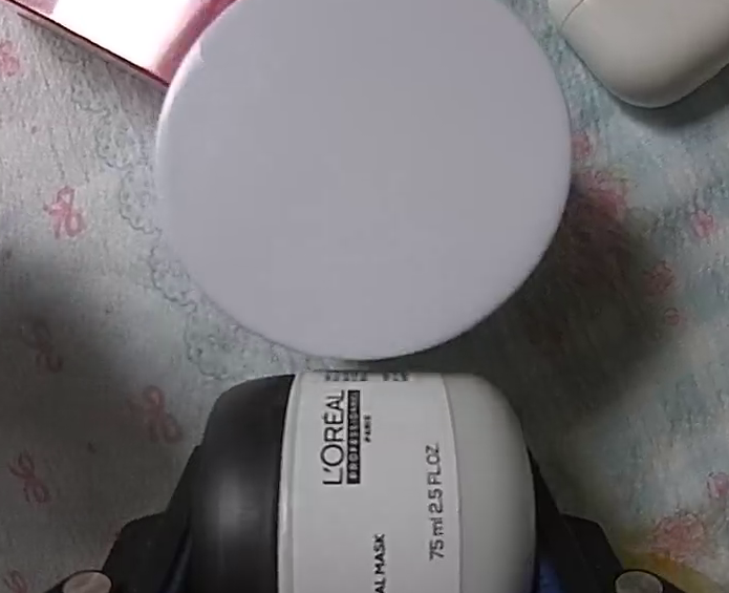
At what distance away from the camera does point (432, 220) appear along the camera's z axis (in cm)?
9.6

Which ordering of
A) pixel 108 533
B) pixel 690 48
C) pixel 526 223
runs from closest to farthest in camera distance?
pixel 526 223
pixel 690 48
pixel 108 533

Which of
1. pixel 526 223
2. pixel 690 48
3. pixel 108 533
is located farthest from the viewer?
pixel 108 533

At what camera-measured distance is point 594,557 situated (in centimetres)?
8.4

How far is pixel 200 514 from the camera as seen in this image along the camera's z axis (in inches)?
3.38

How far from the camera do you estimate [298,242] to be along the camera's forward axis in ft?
0.325

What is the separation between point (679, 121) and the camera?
13.8cm

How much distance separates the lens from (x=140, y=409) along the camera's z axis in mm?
157

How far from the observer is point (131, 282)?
15.9 centimetres

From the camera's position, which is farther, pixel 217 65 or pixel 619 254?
pixel 619 254

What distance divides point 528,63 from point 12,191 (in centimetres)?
14.8

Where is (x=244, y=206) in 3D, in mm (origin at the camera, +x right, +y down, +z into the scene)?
(-19, -14, 100)

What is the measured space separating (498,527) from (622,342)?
7.2cm

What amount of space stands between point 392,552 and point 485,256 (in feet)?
0.147

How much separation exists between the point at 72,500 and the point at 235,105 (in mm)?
120

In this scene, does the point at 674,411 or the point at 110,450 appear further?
the point at 110,450

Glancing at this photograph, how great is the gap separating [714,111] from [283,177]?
0.355 feet

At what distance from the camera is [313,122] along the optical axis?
0.099 metres

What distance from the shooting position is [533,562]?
3.37 inches

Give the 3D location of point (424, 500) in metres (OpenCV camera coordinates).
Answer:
(0.008, 0.026, 0.080)

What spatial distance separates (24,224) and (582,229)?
0.149 meters

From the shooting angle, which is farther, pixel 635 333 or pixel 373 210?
pixel 635 333

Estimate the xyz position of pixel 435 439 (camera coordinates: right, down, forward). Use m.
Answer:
(0.010, 0.019, 0.086)
